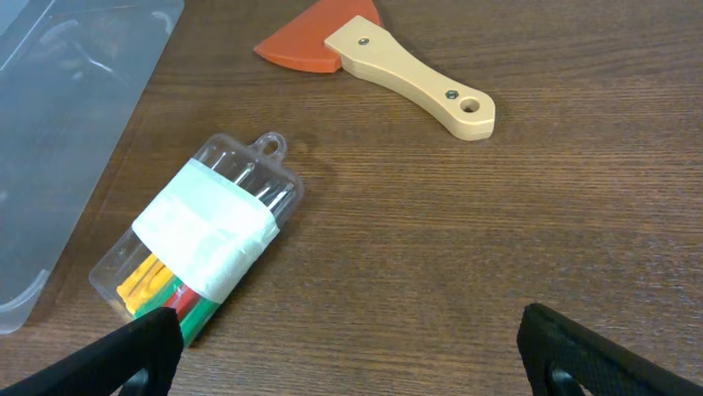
The z-distance from the camera to the spot at pixel [513, 154] is 20 cm.
The camera is separated from the spot at pixel [533, 205] by 18 cm.
The depth of the spot at pixel [42, 117] is 29 cm.
